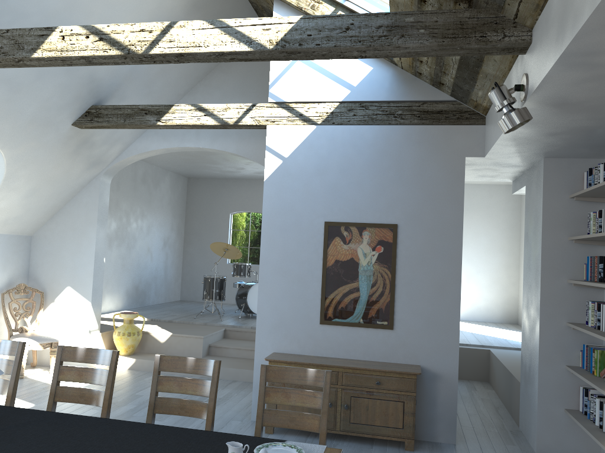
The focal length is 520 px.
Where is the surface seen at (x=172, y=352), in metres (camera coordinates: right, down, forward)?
(-1.92, 1.86, 7.72)

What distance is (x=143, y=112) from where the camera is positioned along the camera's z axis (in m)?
5.88

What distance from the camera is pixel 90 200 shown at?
735cm

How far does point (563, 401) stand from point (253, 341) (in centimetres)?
476

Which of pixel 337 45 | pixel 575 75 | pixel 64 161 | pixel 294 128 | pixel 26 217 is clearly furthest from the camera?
pixel 26 217

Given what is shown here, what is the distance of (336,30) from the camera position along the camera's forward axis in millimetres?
3449

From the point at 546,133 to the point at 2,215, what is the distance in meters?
6.26

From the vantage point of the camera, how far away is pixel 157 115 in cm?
584

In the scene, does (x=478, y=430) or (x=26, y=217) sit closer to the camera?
(x=478, y=430)

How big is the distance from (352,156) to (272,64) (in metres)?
1.33

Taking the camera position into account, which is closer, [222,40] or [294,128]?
[222,40]

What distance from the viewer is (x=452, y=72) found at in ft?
15.1

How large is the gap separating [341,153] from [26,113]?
3.28m

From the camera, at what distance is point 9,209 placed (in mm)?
6602

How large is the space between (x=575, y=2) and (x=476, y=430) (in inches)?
175

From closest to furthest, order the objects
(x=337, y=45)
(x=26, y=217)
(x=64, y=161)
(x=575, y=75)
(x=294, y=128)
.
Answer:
(x=575, y=75) → (x=337, y=45) → (x=294, y=128) → (x=64, y=161) → (x=26, y=217)

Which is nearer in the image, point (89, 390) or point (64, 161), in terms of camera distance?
point (89, 390)

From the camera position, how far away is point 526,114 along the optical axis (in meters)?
3.27

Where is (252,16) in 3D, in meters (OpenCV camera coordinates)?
(-0.64, -2.69, 6.69)

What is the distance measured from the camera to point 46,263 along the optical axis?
742cm

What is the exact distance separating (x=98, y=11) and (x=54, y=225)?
11.7 feet

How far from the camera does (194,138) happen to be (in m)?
7.10

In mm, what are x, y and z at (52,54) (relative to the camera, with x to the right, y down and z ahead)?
(-1843, -1271, 3868)
